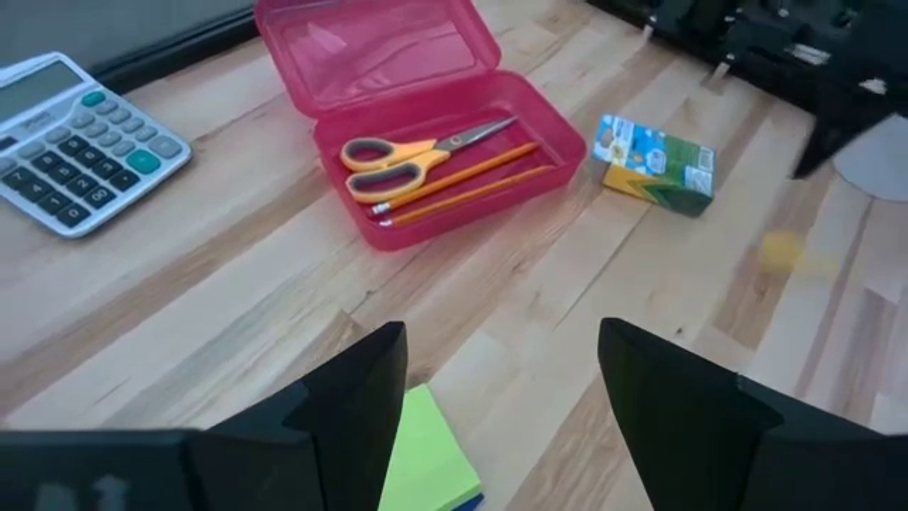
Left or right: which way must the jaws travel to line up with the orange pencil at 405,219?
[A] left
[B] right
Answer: [A] left
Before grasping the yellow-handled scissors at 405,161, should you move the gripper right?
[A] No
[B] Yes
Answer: [A] No
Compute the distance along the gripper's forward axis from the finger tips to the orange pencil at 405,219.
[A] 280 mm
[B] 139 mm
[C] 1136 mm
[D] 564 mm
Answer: [A] 280 mm
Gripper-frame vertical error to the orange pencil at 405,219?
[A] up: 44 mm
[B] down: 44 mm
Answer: [B] down: 44 mm
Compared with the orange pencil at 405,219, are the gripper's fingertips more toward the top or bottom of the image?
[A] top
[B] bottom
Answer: [B] bottom
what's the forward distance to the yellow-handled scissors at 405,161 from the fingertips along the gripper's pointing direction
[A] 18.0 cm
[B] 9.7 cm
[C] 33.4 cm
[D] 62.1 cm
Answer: [C] 33.4 cm
